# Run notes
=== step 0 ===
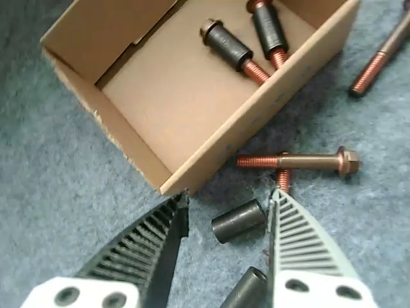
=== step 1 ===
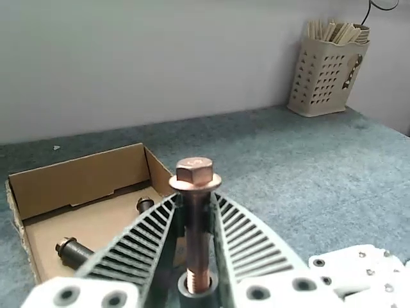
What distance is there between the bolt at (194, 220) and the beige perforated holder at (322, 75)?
About 22.7 in, straight-line.
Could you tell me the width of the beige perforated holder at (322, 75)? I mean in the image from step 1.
Close to 5.5 in.
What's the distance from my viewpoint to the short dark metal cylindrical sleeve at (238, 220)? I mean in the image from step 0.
Estimated at 7.4 in.
